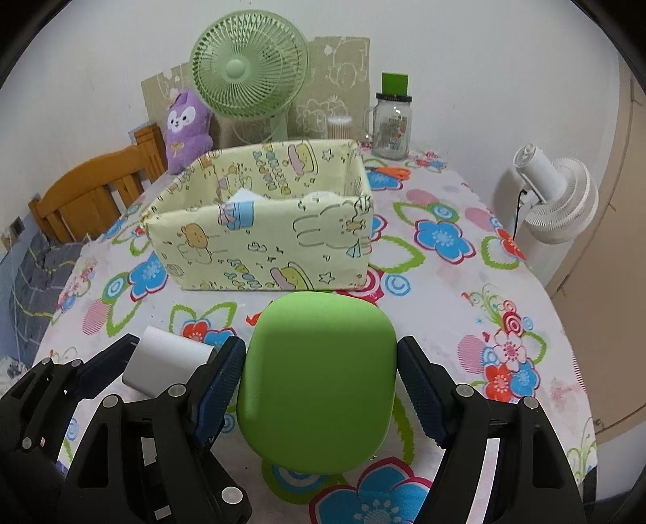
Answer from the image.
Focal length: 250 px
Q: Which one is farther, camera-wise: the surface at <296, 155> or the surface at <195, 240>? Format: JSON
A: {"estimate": "surface at <296, 155>"}
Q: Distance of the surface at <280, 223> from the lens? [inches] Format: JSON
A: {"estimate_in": 6.7}
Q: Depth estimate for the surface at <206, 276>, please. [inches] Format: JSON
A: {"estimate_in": 8.5}
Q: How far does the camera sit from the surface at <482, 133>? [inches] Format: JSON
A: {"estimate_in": 19.9}
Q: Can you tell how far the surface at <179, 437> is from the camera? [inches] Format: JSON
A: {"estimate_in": 2.0}
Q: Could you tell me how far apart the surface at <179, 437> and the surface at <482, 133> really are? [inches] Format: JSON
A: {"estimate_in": 31.8}
